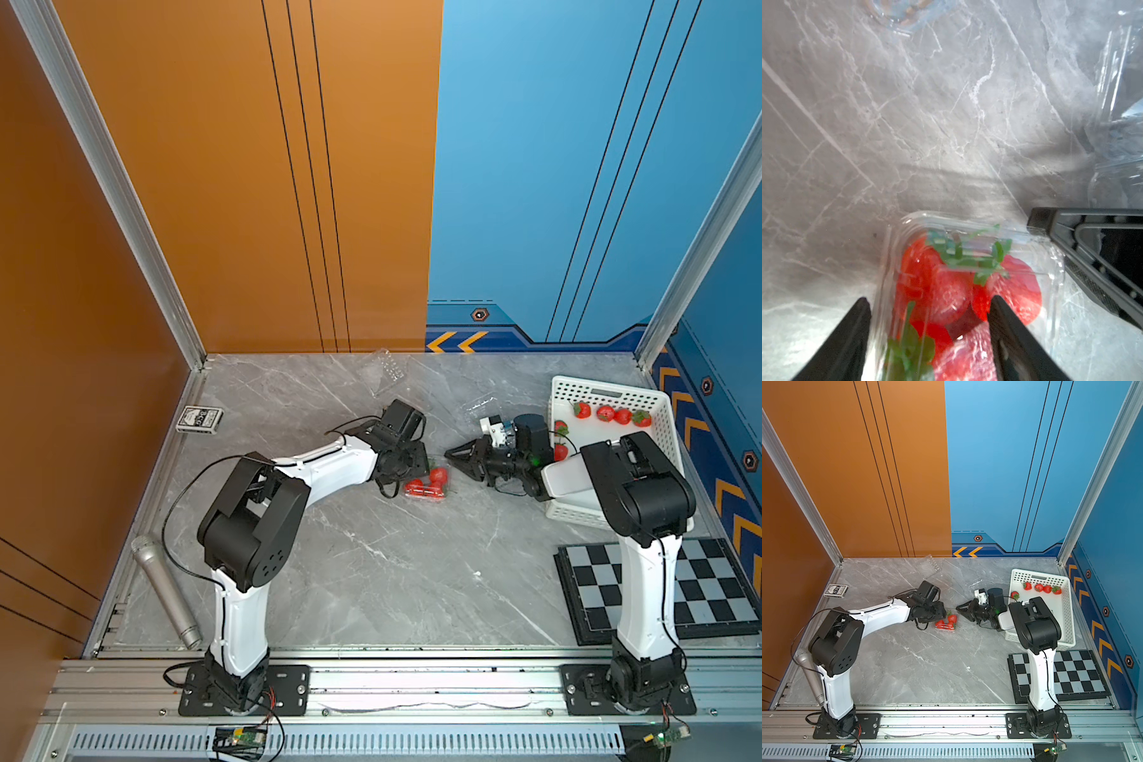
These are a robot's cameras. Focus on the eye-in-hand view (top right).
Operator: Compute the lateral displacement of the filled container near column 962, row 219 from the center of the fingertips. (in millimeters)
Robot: right 20 millimeters
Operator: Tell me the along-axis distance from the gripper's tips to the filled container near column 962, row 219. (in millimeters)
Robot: 54 millimeters
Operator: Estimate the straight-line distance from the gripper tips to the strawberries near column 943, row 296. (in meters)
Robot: 0.011 meters
